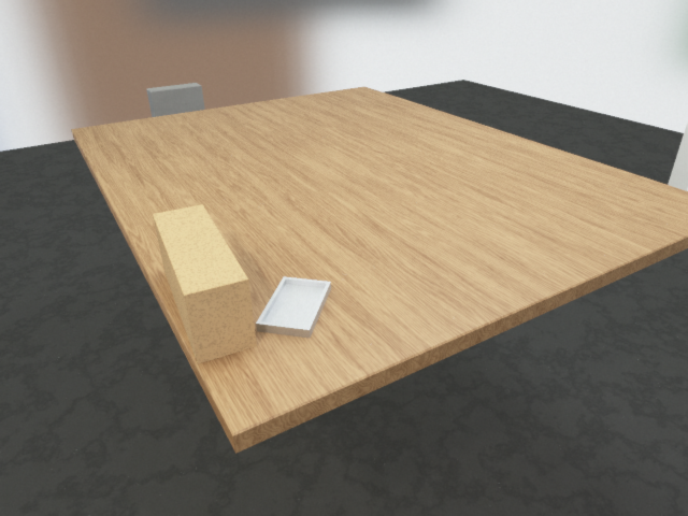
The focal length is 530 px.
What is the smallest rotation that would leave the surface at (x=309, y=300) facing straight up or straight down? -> 0 degrees
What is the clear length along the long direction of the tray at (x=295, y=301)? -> 4in
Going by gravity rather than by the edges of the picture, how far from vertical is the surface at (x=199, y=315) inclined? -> 0 degrees
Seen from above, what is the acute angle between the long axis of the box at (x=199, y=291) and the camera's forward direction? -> 25 degrees
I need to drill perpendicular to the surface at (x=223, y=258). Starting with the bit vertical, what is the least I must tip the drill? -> 0 degrees
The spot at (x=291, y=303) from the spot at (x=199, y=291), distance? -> 7in
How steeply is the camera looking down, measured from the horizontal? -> 30 degrees
